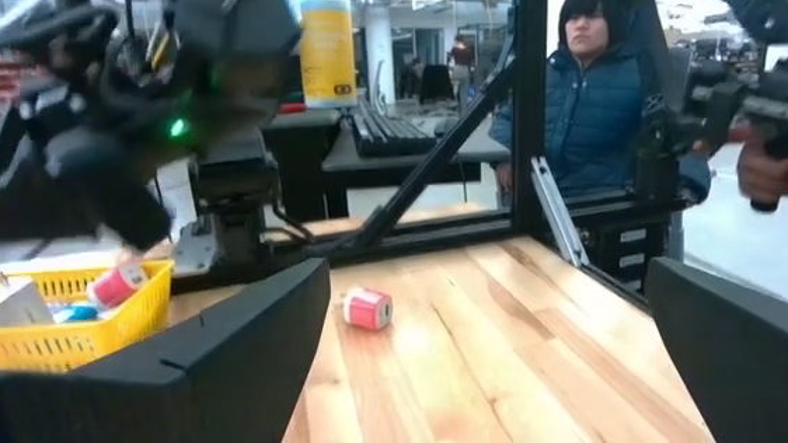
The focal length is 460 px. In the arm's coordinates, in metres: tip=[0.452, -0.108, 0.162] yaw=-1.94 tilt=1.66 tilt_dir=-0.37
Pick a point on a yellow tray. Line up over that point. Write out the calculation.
Yellow tray: pixel (58, 346)
Where the gripper would land: below the picture
Error right in the picture: about -0.302 m
Error up in the picture: about 0.189 m
Picture right, in the arm's axes = (cos(yaw), sin(yaw)) = (cos(-1.94), sin(-1.94)) = (-0.361, -0.933)
Picture up, in the arm's axes = (-sin(yaw), cos(yaw)) = (0.933, -0.361)
Move = error right * picture right + error up * picture up = -0.302 * (-0.361, -0.933) + 0.189 * (0.933, -0.361) = (0.285, 0.214) m
New position = tip + move = (0.452, -0.108) + (0.285, 0.214) = (0.737, 0.106) m
Length of the move = sqrt(0.285^2 + 0.214^2) = 0.356 m
Already lined up (within 0.02 m)? 0.356 >= 0.02, so no
